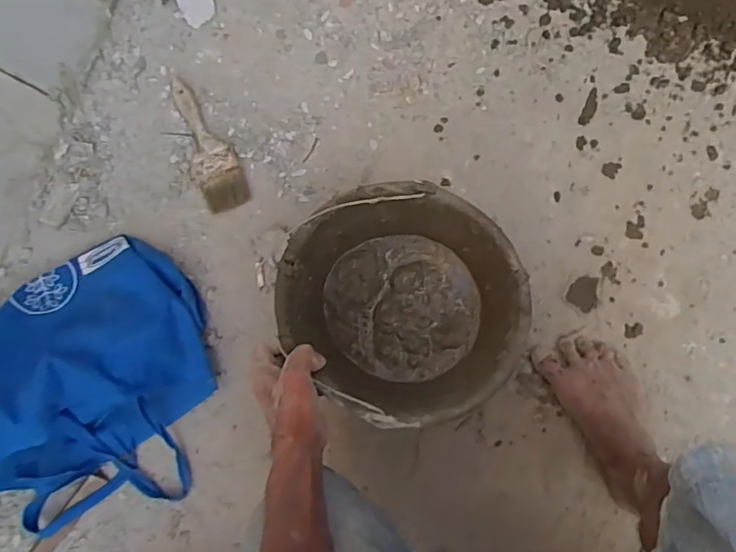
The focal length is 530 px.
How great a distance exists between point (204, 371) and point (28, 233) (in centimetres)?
32.4

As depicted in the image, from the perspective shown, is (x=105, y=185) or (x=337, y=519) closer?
(x=337, y=519)

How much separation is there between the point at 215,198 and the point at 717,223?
0.68 m

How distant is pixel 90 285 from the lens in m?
0.77

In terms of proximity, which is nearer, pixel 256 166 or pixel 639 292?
pixel 639 292

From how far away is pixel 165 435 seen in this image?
2.443 feet

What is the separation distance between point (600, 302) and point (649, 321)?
6.8 cm

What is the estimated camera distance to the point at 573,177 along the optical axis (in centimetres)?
71.2

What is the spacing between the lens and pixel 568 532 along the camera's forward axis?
0.68 meters

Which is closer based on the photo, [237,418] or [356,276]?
[356,276]

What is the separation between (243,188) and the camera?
753 millimetres

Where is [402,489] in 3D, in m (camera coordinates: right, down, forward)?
(0.048, 0.285, 0.715)

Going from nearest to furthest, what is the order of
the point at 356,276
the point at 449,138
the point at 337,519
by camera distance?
the point at 337,519, the point at 356,276, the point at 449,138

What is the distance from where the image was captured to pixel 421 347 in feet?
2.11

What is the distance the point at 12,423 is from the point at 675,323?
2.708ft

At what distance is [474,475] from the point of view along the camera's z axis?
2.316 ft

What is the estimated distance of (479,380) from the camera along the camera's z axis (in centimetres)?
56.8

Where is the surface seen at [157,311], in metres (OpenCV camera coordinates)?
(-0.261, 0.044, 0.689)

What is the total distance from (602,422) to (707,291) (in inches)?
9.15

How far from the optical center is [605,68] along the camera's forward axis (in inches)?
28.10

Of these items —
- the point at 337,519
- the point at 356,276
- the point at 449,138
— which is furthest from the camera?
the point at 449,138

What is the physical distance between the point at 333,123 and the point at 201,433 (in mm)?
465

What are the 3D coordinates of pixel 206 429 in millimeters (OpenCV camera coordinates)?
(-218, 210, 750)
